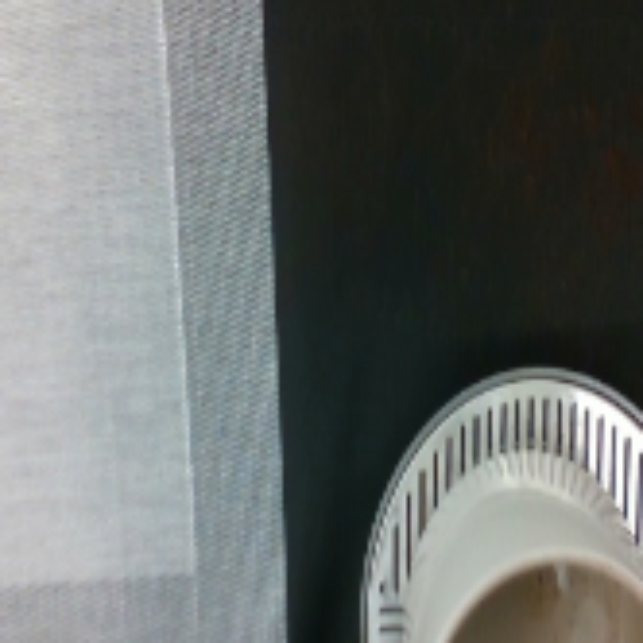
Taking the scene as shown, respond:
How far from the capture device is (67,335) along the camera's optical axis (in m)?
0.431

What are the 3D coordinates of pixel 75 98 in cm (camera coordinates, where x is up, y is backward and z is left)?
(6.4, -41.9, 10.5)

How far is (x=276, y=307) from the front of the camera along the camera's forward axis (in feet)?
1.381

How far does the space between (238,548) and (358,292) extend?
0.315ft

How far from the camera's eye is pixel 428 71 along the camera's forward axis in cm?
40.5

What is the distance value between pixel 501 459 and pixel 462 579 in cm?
7.0

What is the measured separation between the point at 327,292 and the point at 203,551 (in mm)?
99

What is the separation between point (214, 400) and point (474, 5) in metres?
0.161

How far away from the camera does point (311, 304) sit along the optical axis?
1.376ft

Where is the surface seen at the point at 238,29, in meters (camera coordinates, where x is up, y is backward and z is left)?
(0.083, -0.410, 0.035)

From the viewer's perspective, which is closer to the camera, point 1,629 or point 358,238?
point 358,238

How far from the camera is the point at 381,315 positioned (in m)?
0.417

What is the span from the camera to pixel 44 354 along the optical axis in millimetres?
433

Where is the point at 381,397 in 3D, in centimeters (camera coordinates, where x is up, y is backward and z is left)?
(-2.2, -42.1, -2.7)

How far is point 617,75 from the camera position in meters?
0.399

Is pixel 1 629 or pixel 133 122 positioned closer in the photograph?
pixel 133 122

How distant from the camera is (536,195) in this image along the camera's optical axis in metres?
0.407

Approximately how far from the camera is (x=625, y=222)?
1.329ft

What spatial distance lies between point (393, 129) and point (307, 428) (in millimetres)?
96

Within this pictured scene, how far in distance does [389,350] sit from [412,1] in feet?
0.327
